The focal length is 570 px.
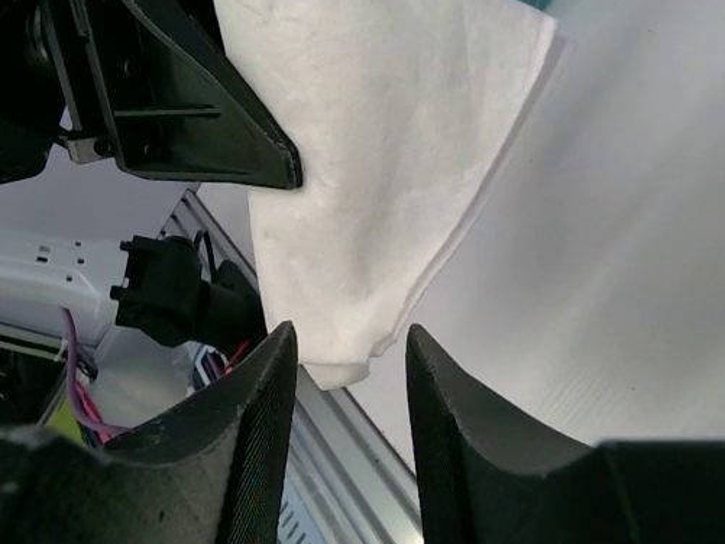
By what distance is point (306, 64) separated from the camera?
156 millimetres

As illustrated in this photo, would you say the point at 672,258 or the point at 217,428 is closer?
the point at 217,428

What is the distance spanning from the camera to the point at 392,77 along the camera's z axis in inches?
6.09

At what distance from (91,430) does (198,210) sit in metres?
0.328

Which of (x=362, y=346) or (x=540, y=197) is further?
(x=540, y=197)

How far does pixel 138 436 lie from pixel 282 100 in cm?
11.7

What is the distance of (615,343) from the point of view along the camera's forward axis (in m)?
0.342

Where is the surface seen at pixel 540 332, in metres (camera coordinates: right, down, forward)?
(0.119, 0.040, 0.378)

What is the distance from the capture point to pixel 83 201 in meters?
0.773

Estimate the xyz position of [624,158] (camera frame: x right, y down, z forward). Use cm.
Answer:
(17.7, -7.7, 37.9)

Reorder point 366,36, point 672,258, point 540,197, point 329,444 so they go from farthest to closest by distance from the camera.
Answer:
point 329,444, point 540,197, point 672,258, point 366,36

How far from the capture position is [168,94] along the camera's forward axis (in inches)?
7.89

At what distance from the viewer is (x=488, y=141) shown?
15.4cm

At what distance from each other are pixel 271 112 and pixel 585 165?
29.2cm

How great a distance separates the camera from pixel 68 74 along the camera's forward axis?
0.674 ft

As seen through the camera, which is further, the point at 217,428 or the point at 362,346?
the point at 362,346

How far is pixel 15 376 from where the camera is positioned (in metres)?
0.882

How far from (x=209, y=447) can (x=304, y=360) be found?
134 millimetres

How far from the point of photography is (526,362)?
378mm

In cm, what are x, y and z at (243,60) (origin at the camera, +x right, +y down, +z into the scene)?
(-3.6, -6.5, 17.1)

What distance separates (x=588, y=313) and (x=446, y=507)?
31.6 cm

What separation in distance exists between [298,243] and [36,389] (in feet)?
2.901

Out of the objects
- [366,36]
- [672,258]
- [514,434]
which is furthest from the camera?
[672,258]
